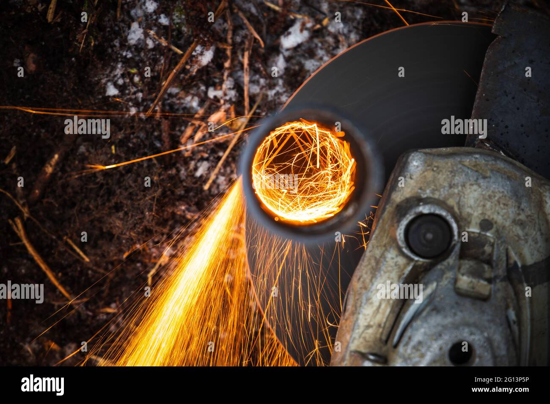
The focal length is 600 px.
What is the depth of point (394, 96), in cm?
33.6
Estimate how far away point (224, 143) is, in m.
0.421
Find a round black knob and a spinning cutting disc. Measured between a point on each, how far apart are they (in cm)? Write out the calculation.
Round black knob: pixel (428, 236), depth ≈ 30.1 cm
Spinning cutting disc: pixel (395, 132), depth ≈ 33.5 cm
Difference in the image plane ≈ 5.7 cm
Depth difference = 33.5 - 30.1 = 3.4 cm
Distance = √(difference in the image plane² + depth difference²) = √(5.7² + 3.4²) = 6.6 cm
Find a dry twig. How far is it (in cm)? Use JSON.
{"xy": [37, 257], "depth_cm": 42.3}
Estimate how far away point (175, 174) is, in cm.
42.2
